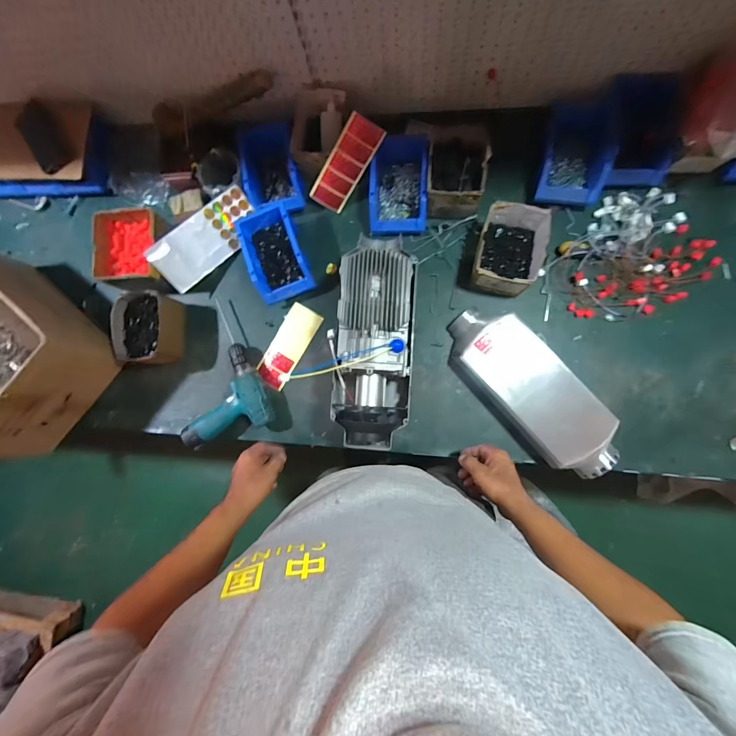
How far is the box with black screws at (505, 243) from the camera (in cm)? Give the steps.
Edge pixels: (522, 203), (500, 296)
Physical size ≈ 18.9 cm
Size in pixels = √((522 - 500)² + (296 - 203)²) = 96 px
Focal length ≈ 360 px
Distance from the camera = focal length × physical size / size in pixels = 360 × 18.9 / 96 = 70.9 cm
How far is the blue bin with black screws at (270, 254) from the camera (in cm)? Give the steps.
Edge pixels: (256, 209), (289, 299)
Physical size ≈ 20.6 cm
Size in pixels = √((289 - 256)² + (299 - 209)²) = 96 px
Distance from the camera = focal length × physical size / size in pixels = 360 × 20.6 / 96 = 77.3 cm
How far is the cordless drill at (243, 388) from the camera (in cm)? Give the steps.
Edge pixels: (244, 346), (187, 446)
Physical size ≈ 25.3 cm
Size in pixels = √((244 - 187)² + (446 - 346)²) = 115 px
Distance from the camera = focal length × physical size / size in pixels = 360 × 25.3 / 115 = 79.2 cm
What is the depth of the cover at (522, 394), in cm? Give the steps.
Edge pixels: (458, 315), (608, 471)
Physical size ≈ 41.5 cm
Size in pixels = √((608 - 458)² + (471 - 315)²) = 216 px
Distance from the camera = focal length × physical size / size in pixels = 360 × 41.5 / 216 = 69.2 cm
